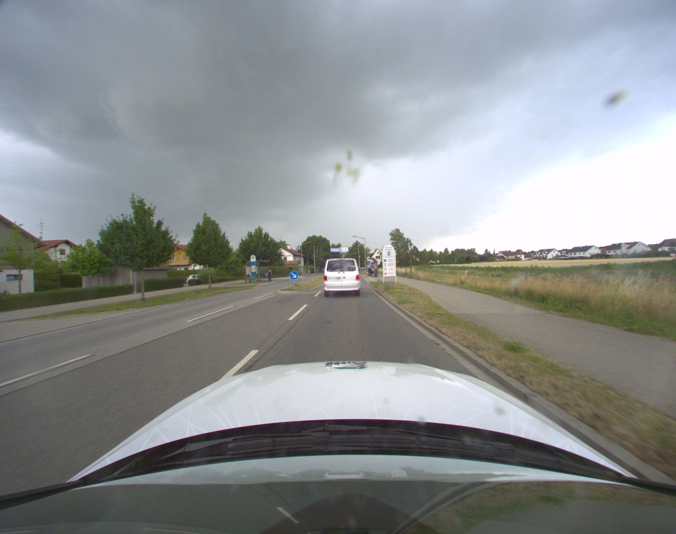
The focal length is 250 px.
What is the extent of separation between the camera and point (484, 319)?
6.51m

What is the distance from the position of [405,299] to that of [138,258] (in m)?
15.4

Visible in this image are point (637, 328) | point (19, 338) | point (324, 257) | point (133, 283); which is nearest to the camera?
point (637, 328)

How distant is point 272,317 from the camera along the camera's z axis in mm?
7764

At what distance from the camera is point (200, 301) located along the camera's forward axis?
44.9ft

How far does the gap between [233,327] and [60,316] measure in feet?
37.6

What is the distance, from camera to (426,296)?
11.2 meters

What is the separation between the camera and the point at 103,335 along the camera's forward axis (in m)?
6.56

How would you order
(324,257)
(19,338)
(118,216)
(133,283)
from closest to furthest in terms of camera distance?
(19,338) → (118,216) → (133,283) → (324,257)

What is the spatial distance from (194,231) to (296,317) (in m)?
19.0

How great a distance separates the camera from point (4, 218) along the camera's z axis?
27.6 m

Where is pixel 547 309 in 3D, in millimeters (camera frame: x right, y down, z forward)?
(6326, 1344, 7812)

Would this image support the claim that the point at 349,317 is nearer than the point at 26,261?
Yes

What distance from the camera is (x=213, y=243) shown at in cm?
2209

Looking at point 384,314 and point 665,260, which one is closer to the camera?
point 384,314

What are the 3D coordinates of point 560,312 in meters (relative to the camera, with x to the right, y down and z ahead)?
(6.29, 1.34, 7.29)

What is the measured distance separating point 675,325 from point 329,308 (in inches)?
324

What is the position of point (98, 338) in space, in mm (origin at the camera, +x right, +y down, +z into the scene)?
(-5986, 1753, 6196)

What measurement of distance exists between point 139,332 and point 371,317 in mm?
6223

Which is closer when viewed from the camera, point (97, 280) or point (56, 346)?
point (56, 346)

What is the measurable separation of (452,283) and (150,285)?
26.0 metres

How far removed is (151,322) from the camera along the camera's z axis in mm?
7859

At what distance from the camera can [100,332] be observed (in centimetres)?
688
